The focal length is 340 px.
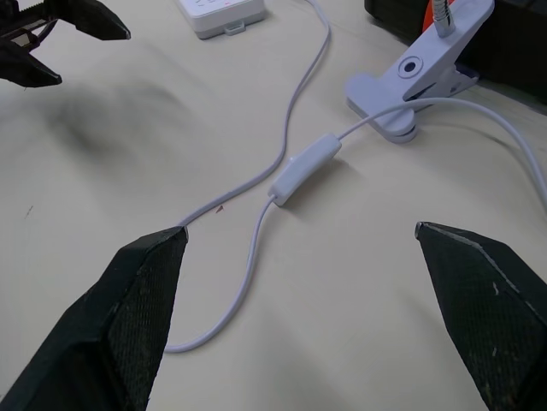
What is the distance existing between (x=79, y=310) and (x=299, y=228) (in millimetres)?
173

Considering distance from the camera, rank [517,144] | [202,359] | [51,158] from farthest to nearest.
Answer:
[51,158] > [517,144] > [202,359]

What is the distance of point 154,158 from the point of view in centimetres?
28.0

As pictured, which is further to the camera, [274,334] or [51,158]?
[51,158]

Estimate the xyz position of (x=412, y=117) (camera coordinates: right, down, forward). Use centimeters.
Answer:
(10.0, -6.0, 23.3)

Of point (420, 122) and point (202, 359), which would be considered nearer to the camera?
point (202, 359)

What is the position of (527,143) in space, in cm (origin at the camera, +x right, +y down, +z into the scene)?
(18.3, -4.2, 23.4)

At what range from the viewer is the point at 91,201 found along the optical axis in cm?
26.4

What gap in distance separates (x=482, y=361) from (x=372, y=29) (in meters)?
0.352

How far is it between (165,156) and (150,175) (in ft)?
0.071

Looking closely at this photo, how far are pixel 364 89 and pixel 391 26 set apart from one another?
11.0 centimetres

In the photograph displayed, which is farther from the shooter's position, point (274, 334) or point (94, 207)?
point (94, 207)

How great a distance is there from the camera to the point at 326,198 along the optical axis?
232 millimetres

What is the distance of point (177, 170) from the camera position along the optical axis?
0.881 feet

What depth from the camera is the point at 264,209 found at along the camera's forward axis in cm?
22.7

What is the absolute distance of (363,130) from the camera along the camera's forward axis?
0.262 metres

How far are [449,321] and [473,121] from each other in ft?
0.723

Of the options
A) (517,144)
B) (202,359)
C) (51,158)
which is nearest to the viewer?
(202,359)

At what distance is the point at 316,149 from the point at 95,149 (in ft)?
0.655

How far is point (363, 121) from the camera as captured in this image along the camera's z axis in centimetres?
23.5

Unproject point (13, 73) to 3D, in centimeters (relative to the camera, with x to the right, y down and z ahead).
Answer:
(-18.8, -9.6, 24.6)

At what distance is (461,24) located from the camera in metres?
0.223

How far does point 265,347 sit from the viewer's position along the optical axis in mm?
185
